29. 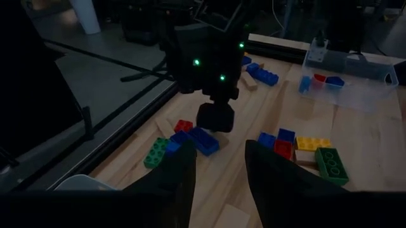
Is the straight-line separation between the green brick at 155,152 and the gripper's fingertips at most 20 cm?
No.
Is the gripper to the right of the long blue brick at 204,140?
Yes.
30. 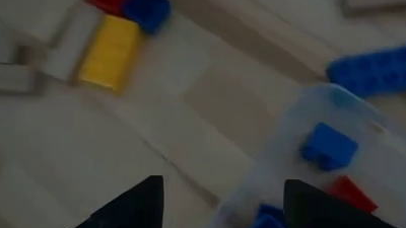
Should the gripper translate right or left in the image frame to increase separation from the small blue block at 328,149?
Left.
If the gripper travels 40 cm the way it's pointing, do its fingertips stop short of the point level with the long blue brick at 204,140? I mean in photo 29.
No.
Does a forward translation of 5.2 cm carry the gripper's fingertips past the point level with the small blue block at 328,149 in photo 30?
No.
